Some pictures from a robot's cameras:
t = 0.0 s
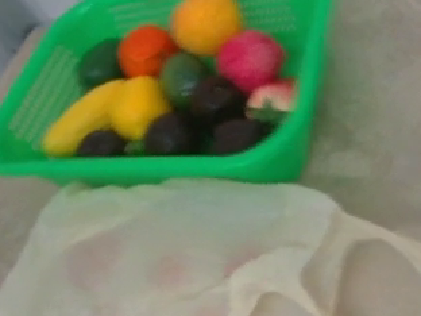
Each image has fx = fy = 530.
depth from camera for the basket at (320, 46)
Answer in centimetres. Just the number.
43.5
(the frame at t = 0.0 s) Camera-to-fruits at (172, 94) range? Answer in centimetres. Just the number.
55.9
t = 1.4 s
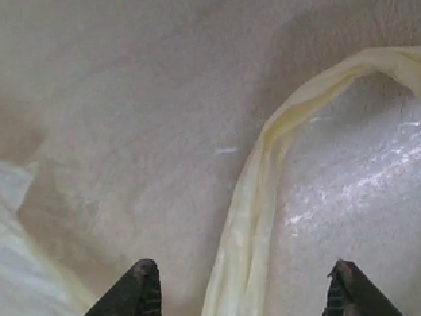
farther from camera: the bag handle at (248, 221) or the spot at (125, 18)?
bag handle at (248, 221)
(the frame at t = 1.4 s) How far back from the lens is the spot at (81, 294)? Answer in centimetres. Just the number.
17.3
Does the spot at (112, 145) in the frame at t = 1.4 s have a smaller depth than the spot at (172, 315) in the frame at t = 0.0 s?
Yes
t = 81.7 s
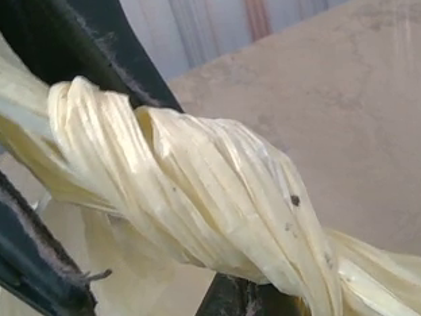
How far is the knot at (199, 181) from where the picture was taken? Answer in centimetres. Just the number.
8.3
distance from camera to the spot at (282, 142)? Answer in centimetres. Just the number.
54.3
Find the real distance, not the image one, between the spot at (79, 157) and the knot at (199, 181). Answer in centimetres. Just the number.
1.9
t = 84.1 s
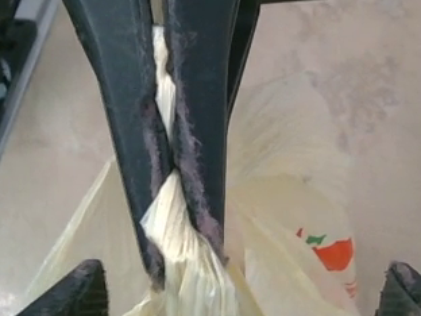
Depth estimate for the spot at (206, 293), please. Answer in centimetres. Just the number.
7.4
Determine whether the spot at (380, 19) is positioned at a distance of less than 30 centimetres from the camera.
No
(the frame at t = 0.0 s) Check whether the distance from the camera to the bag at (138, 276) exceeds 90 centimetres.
No
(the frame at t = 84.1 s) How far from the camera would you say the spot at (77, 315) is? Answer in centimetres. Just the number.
8.5
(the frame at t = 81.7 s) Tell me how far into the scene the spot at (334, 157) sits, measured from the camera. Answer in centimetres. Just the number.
50.7
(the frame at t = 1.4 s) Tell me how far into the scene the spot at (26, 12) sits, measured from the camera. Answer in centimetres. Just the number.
12.2
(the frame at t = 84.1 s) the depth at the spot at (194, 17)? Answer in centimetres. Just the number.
7.4
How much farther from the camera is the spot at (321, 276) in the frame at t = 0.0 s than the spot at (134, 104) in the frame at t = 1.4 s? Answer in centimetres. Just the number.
27.0
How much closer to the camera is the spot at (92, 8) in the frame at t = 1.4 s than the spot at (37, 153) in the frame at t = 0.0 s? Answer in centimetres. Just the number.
50.2
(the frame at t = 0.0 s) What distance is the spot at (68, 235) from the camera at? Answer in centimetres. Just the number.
54.0
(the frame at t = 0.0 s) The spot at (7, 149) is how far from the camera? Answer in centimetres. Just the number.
58.8
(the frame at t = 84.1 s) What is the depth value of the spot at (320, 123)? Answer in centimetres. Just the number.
47.7
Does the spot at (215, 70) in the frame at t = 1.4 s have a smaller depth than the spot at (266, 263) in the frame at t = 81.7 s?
No
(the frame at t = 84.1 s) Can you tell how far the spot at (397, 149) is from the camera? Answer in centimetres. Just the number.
48.1
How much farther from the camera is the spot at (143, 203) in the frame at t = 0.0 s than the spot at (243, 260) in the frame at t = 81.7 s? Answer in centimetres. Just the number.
42.0
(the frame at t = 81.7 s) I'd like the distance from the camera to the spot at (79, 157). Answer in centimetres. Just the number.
8.2
